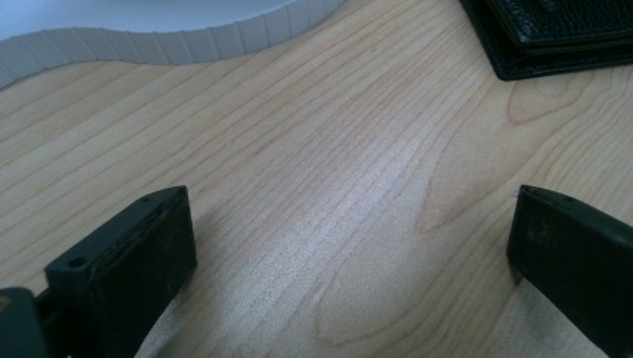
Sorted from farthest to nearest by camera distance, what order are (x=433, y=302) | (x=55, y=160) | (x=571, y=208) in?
(x=55, y=160), (x=433, y=302), (x=571, y=208)

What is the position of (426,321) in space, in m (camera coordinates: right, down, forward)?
(0.030, 0.039, 0.087)

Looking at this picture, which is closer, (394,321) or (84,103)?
(394,321)

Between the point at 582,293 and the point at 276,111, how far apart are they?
0.100m

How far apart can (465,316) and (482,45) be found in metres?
0.107

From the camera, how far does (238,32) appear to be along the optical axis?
0.404 ft

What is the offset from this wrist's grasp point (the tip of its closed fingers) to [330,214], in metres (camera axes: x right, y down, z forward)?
(-0.005, 0.003, -0.012)

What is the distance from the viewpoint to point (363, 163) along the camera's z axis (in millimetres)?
109

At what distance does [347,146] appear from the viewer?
0.112 m

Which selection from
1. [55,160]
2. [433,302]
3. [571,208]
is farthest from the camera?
[55,160]

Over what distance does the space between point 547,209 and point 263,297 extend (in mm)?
74

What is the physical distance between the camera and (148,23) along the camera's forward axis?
12.2cm

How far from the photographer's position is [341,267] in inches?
3.70

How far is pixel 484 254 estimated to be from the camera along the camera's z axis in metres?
0.096

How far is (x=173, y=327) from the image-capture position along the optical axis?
3.41 inches

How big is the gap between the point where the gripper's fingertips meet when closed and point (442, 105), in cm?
5.2

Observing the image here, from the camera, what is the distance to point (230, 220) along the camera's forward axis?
0.329 ft

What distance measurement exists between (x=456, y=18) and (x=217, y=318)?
5.93 inches

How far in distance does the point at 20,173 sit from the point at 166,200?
0.243 feet

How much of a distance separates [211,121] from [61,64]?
70mm

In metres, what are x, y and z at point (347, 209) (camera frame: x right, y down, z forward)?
(0.009, 0.010, 0.102)

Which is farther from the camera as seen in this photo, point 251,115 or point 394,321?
point 251,115

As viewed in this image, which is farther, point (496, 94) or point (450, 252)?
point (496, 94)

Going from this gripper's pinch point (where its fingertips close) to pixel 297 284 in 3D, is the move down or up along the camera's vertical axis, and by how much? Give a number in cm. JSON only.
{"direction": "down", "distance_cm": 2.2}

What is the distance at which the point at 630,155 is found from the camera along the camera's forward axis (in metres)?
0.111

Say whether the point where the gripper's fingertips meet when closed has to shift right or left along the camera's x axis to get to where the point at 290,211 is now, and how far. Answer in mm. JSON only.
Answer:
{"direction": "left", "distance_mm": 18}

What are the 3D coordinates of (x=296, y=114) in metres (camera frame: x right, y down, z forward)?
(-0.007, -0.024, 0.118)
